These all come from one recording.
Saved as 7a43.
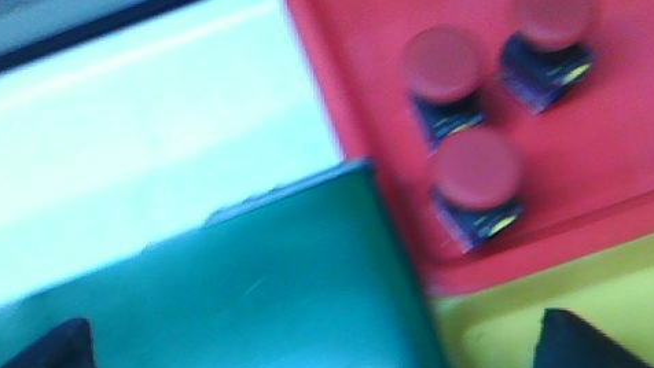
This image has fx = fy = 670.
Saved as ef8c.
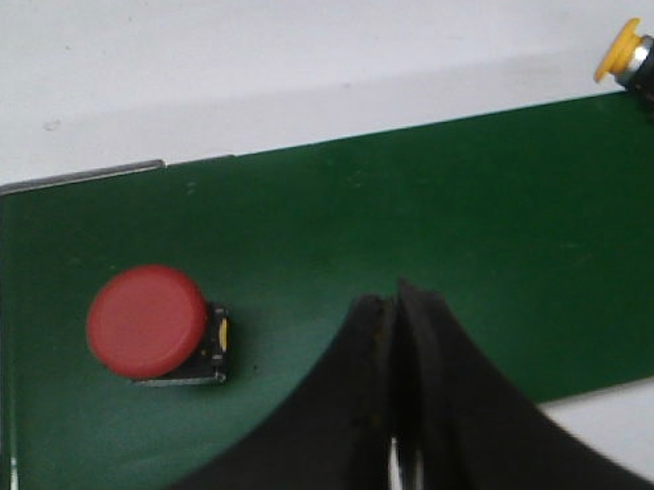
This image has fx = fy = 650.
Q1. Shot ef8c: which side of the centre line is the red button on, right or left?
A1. left

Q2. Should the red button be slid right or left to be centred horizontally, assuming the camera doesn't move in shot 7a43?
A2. left

